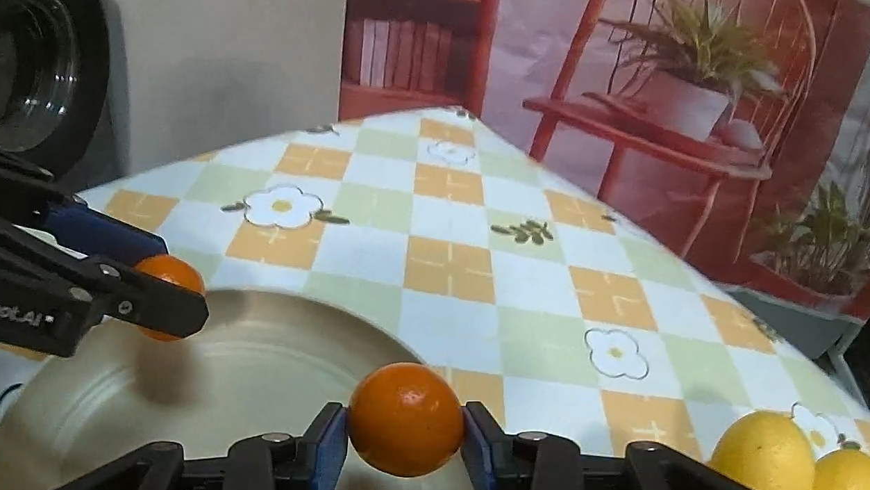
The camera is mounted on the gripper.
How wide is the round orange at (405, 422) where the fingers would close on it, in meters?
0.031 m.
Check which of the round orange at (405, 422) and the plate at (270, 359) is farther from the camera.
The plate.
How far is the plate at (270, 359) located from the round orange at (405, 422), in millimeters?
124 mm.
